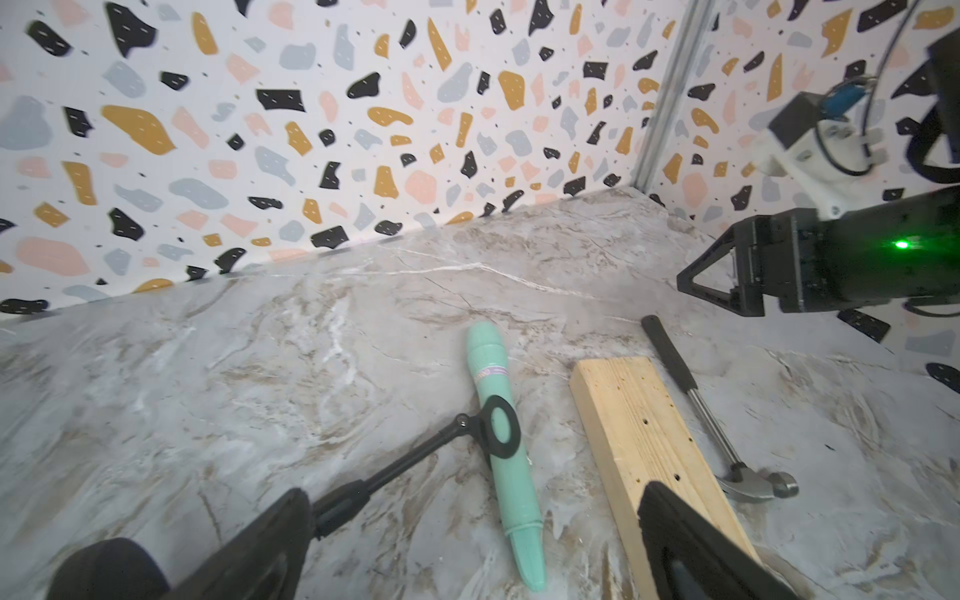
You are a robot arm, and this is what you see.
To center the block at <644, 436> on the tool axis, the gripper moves 0.150 metres right and 0.139 metres down.
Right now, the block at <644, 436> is 0.257 metres from the gripper tips.
